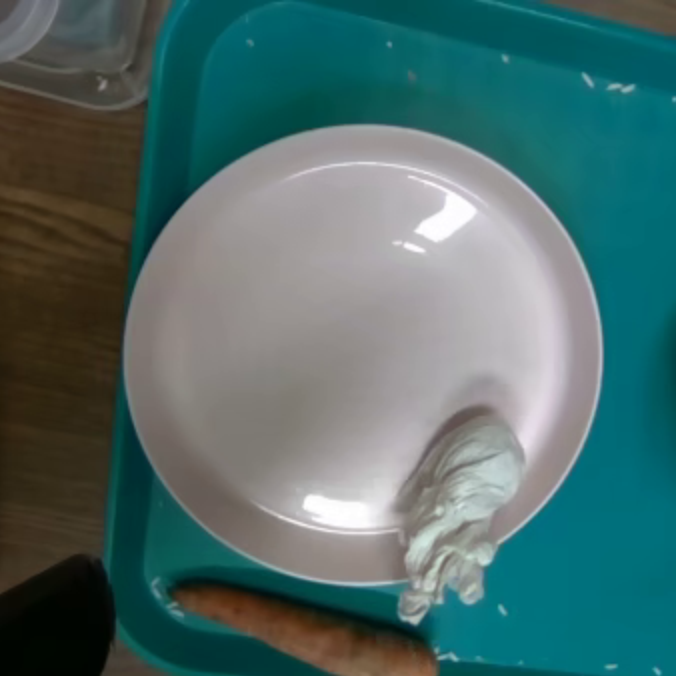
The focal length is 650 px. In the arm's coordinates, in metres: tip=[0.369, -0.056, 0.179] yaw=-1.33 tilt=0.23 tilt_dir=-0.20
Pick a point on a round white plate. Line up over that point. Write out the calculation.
Round white plate: pixel (361, 307)
Going straight down, the gripper lands at: (363, 339)
Offset right in the picture ≈ -0.001 m
Offset up in the picture ≈ 0.014 m
Picture right, in the arm's axes = (cos(yaw), sin(yaw)) = (cos(-1.33), sin(-1.33)) = (0.238, -0.971)
Picture up, in the arm's axes = (-sin(yaw), cos(yaw)) = (0.971, 0.238)
Move = offset right * picture right + offset up * picture up = -0.001 * (0.238, -0.971) + 0.014 * (0.971, 0.238) = (0.013, 0.004) m
Goal = tip + move = (0.369, -0.056) + (0.013, 0.004) = (0.382, -0.052) m
Distance to move = sqrt(0.013^2 + 0.004^2) = 0.014 m
Lined up to begin with (within 0.02 m)? 0.014 < 0.02, so yes
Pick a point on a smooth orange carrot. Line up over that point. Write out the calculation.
Smooth orange carrot: pixel (375, 657)
Going straight down, the gripper lands at: (363, 339)
Offset right in the picture ≈ 0.003 m
Offset up in the picture ≈ -0.141 m
Picture right, in the arm's axes = (cos(yaw), sin(yaw)) = (cos(-1.33), sin(-1.33)) = (0.238, -0.971)
Picture up, in the arm's axes = (-sin(yaw), cos(yaw)) = (0.971, 0.238)
Move = offset right * picture right + offset up * picture up = 0.003 * (0.238, -0.971) + (-0.141) * (0.971, 0.238) = (-0.136, -0.036) m
Goal = tip + move = (0.369, -0.056) + (-0.136, -0.036) = (0.233, -0.092) m
Distance to move = sqrt((-0.136)^2 + (-0.036)^2) = 0.141 m
Lined up to begin with (within 0.02 m)? 0.141 >= 0.02, so no
